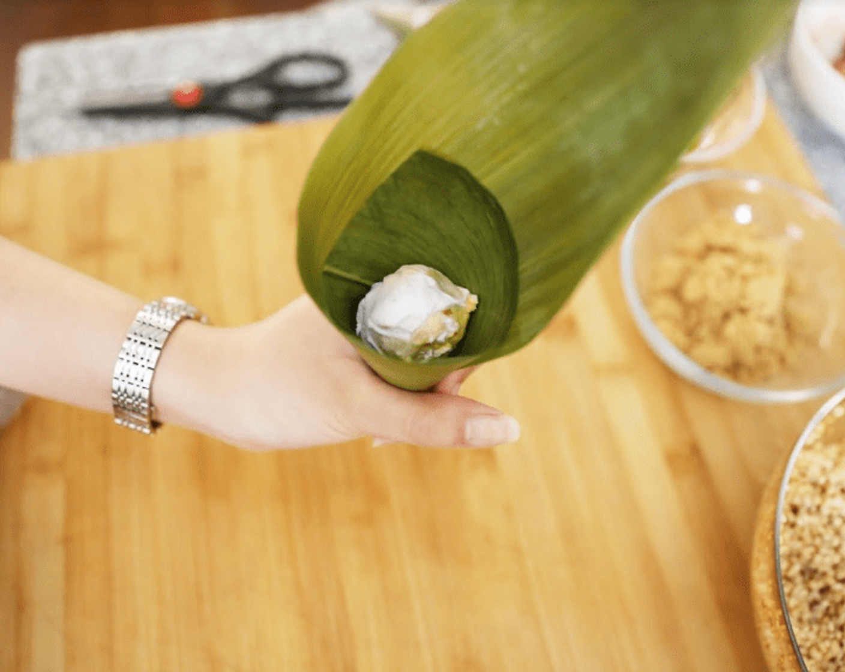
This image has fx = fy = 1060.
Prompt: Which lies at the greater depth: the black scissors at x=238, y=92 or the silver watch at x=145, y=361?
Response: The black scissors

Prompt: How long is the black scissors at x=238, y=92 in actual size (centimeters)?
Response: Around 17.7 cm

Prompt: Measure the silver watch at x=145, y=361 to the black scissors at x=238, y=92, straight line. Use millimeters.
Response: Around 265 mm

